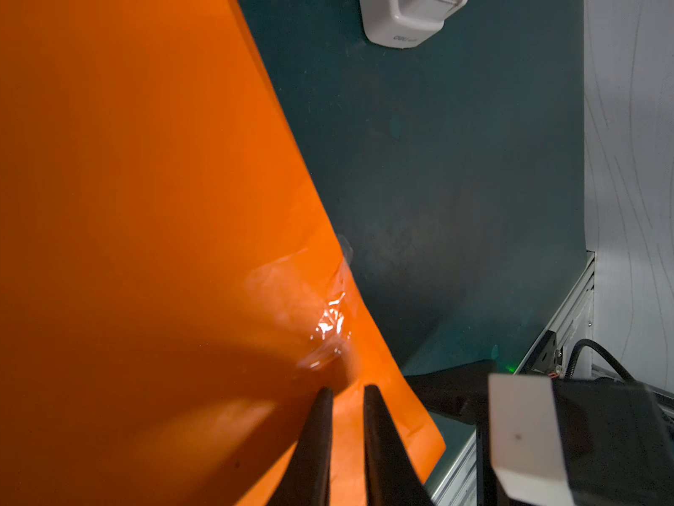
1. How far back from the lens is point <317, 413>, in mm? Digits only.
80
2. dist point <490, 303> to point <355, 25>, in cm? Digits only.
26.9
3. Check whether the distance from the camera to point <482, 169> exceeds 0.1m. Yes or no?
Yes
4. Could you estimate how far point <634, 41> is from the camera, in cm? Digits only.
34.0
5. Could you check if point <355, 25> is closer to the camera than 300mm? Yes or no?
Yes
